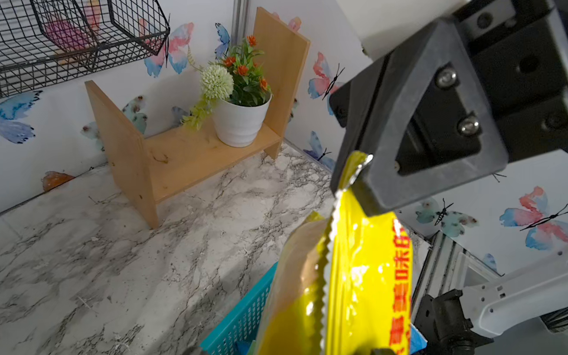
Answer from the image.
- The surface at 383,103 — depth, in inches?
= 4.1
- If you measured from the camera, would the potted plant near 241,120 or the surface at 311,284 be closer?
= surface at 311,284
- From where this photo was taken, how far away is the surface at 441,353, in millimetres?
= 467
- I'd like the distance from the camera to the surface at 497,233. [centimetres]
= 69.7
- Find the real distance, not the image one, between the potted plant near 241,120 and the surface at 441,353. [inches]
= 21.3
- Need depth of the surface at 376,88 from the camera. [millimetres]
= 117
